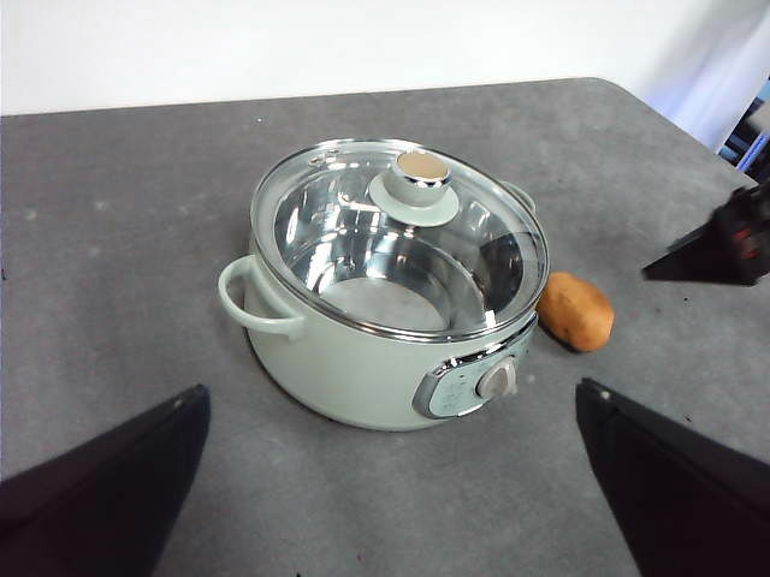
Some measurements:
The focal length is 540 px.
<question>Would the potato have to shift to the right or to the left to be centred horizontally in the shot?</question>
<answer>Left.</answer>
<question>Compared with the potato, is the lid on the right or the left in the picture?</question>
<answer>Left.</answer>
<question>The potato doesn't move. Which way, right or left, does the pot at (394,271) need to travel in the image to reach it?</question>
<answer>Right.</answer>
